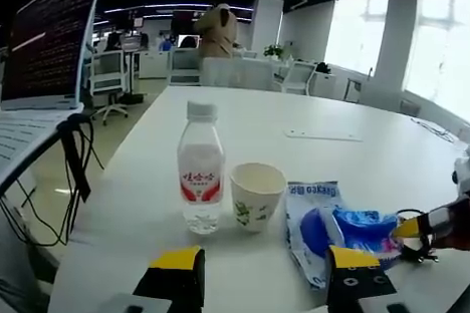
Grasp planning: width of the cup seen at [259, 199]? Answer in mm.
62 millimeters

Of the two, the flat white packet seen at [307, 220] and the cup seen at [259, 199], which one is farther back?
The flat white packet

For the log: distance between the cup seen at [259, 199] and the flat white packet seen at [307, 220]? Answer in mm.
96 millimeters

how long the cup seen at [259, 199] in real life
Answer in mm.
97 millimeters

